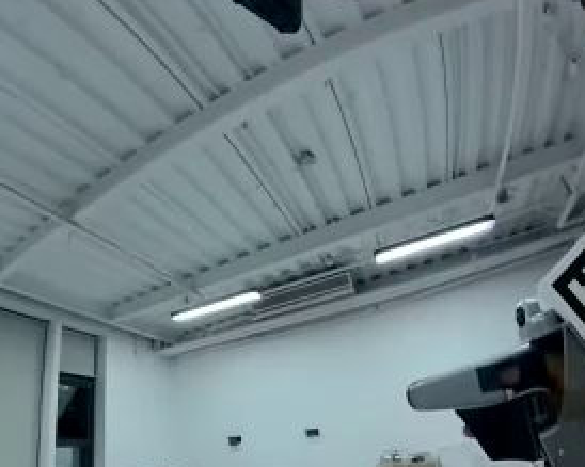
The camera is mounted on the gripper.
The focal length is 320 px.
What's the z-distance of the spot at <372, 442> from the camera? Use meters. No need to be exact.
3.6 m.
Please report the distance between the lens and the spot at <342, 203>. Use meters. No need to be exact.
3.1 m.
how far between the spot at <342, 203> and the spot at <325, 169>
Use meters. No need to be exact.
0.5 m.
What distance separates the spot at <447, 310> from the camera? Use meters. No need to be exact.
4.2 m.
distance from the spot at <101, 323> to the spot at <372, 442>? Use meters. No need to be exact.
4.0 m.
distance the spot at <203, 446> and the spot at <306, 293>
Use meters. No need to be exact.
2.8 m.
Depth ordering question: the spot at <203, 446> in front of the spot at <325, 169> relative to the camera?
No.
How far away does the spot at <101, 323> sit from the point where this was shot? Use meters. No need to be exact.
3.8 m.
